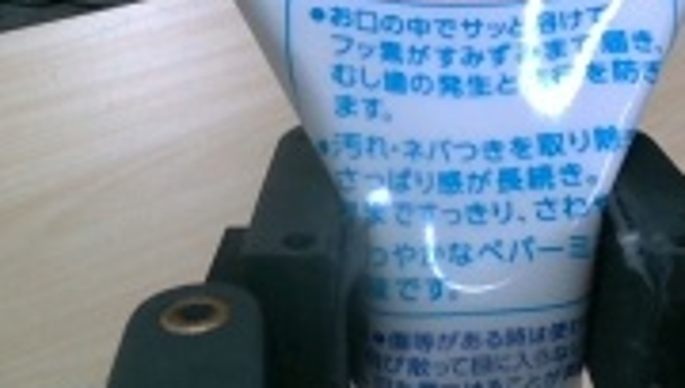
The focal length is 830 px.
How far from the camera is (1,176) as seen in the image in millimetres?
303

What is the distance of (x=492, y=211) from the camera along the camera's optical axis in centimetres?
8.5

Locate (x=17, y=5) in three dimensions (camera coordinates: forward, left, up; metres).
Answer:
(1.401, 0.549, 0.320)

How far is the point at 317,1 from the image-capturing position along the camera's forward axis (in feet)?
0.284

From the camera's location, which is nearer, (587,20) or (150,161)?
(587,20)

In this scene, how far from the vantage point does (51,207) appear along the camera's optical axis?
29.7cm

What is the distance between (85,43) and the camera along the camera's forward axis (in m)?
0.354

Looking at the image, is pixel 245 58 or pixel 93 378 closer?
pixel 93 378

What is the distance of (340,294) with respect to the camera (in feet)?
0.255

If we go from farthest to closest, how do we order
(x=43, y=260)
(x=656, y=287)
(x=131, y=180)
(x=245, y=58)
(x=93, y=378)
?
(x=245, y=58) > (x=131, y=180) > (x=43, y=260) > (x=93, y=378) > (x=656, y=287)

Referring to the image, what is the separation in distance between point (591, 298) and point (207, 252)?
215 mm

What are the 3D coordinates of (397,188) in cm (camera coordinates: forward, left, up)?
(8.6, -0.6, 0.1)

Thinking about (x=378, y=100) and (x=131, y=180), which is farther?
(x=131, y=180)

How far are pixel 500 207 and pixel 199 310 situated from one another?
1.25 inches

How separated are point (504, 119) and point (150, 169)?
24.5cm

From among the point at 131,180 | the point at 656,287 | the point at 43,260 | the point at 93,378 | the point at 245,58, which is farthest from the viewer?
the point at 245,58

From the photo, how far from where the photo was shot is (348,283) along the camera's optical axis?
0.082 meters

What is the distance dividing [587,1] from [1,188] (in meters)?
0.260

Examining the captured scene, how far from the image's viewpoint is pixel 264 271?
0.077m

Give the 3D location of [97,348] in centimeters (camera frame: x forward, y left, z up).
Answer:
(26.3, 7.5, -4.7)

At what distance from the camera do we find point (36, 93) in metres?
0.332

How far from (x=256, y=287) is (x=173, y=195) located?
0.235 metres
